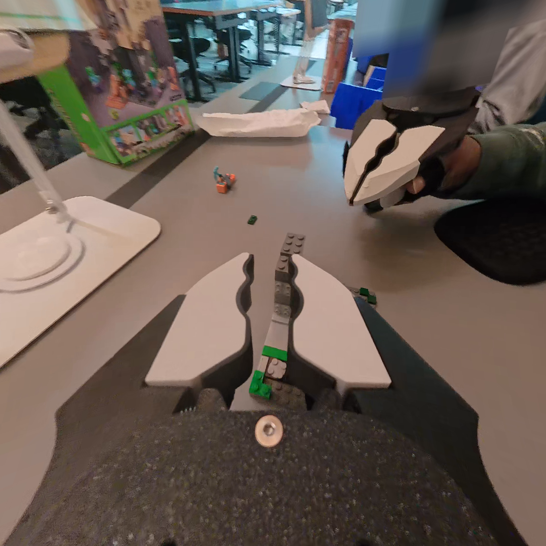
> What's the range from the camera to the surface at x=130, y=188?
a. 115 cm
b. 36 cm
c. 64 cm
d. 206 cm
b
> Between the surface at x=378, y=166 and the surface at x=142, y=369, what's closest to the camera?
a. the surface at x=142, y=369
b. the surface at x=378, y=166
a
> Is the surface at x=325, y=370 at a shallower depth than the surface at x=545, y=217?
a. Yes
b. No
a
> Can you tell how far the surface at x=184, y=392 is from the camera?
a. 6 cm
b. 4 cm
a
